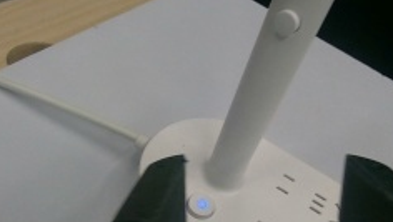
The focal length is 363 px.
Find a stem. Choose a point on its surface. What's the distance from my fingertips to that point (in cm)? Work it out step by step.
Where the fingertips would meet: pixel (262, 184), depth: about 11.4 cm
Stem: pixel (253, 100), depth: about 16.9 cm
Ahead = object depth - fingertip depth = 16.9 - 11.4 = 5.5 cm
Right of the fingertips: about 0.1 cm
Down from the fingertips: about -3.5 cm
Distance = sqrt(ahead^2 + right^2 + down^2) = sqrt(5.5^2 + 0.1^2 + (-3.5)^2) = 6.5 cm
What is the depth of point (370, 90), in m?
0.394
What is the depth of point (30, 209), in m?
0.211
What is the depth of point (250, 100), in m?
0.170
